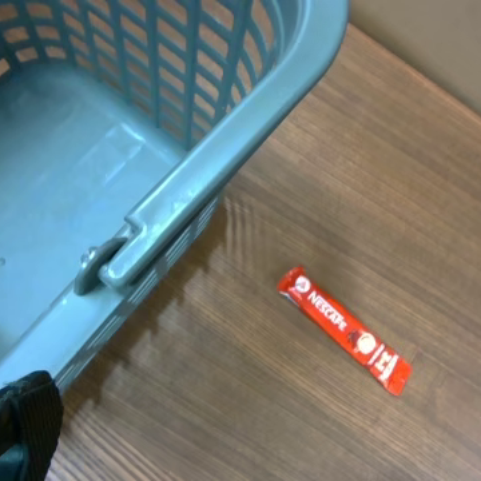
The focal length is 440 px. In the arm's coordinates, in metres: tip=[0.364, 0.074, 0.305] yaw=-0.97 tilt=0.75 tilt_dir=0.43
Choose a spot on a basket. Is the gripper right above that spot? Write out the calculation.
Basket: at (60, 119)
Spot straight below the gripper: (222, 371)
Offset right in the picture ≈ -0.161 m
Offset up in the picture ≈ 0.225 m
Picture right, in the arm's axes = (cos(yaw), sin(yaw)) = (cos(-0.97), sin(-0.97)) = (0.565, -0.825)
Picture up, in the arm's axes = (-sin(yaw), cos(yaw)) = (0.825, 0.565)
Move = offset right × picture right + offset up × picture up = -0.161 × (0.565, -0.825) + 0.225 × (0.825, 0.565) = (0.095, 0.260) m
New position = tip + move = (0.364, 0.074) + (0.095, 0.260) = (0.459, 0.334) m
Distance to move = √(0.095² + 0.260²) = 0.277 m
Lined up (within 0.02 m)? 0.277 ≥ 0.02, so no
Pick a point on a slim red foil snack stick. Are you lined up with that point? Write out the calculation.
Slim red foil snack stick: at (322, 309)
Spot straight below the gripper: (222, 371)
Offset right in the picture ≈ 0.094 m
Offset up in the picture ≈ 0.058 m
Picture right, in the arm's axes = (cos(yaw), sin(yaw)) = (cos(-0.97), sin(-0.97)) = (0.565, -0.825)
Picture up, in the arm's axes = (-sin(yaw), cos(yaw)) = (0.825, 0.565)
Move = offset right × picture right + offset up × picture up = 0.094 × (0.565, -0.825) + 0.058 × (0.825, 0.565) = (0.101, -0.045) m
New position = tip + move = (0.364, 0.074) + (0.101, -0.045) = (0.465, 0.029) m
Distance to move = √(0.101² + (-0.045)²) = 0.111 m
Lined up (within 0.02 m)? 0.111 ≥ 0.02, so no
